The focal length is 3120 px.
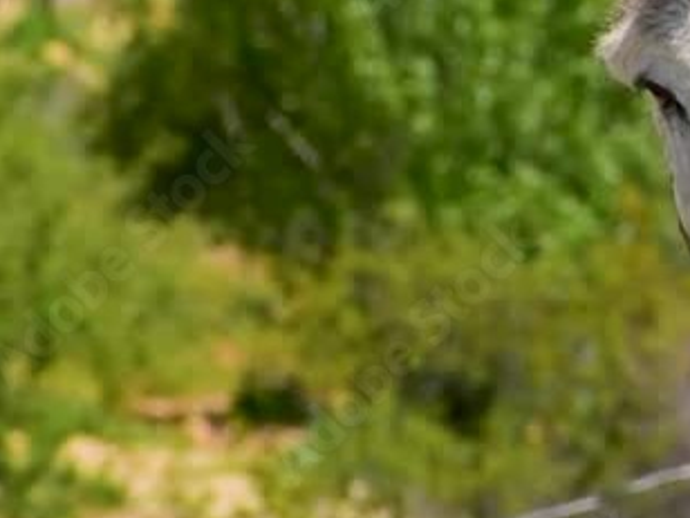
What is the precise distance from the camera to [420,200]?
3518 centimetres

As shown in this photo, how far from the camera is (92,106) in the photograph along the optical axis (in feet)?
130

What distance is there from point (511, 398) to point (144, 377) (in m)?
8.11

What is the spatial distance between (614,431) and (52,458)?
7751 millimetres

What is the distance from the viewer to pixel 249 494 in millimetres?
28671

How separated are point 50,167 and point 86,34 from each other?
1532 cm

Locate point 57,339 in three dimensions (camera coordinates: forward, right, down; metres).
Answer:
(28.89, -2.63, 0.74)

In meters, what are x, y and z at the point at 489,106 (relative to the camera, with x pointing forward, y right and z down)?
(35.26, 1.63, -1.72)

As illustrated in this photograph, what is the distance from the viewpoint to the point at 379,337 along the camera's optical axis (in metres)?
25.5

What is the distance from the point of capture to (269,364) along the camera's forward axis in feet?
89.5

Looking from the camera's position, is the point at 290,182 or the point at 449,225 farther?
the point at 290,182

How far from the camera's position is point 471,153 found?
35.5m

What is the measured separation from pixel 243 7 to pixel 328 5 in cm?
196

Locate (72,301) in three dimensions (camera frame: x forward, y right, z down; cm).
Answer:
(2826, -243, 38)

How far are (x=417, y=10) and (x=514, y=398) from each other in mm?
13153

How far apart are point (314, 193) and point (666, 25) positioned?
31876 millimetres

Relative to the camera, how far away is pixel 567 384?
2298cm

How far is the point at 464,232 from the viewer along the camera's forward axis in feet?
98.2

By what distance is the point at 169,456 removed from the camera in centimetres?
3141
